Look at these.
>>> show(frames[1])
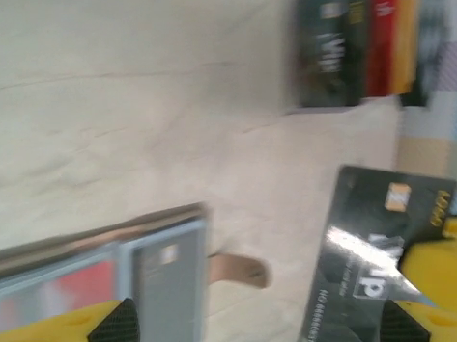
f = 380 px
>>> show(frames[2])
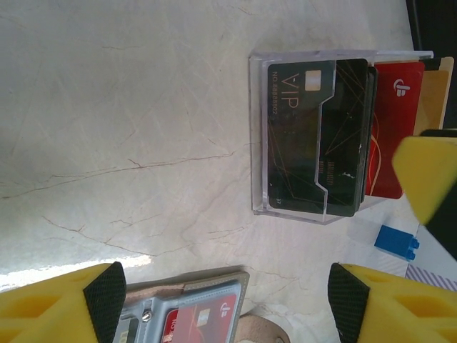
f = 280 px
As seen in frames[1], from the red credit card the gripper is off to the left.
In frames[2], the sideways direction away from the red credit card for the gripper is left.
